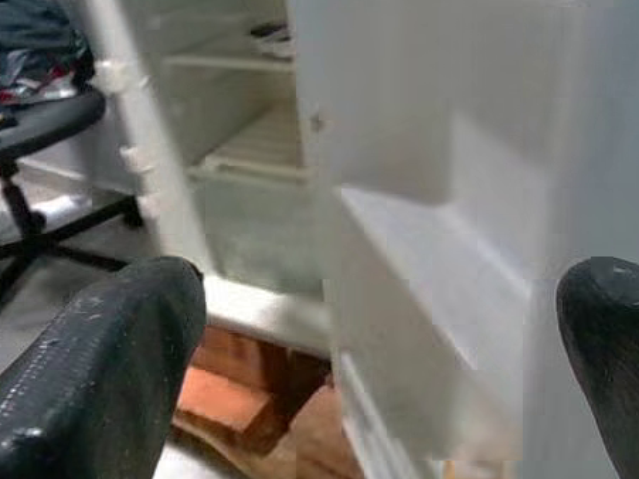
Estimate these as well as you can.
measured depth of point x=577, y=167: 7 inches
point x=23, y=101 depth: 47 inches
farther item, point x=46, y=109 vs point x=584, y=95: Point x=46, y=109
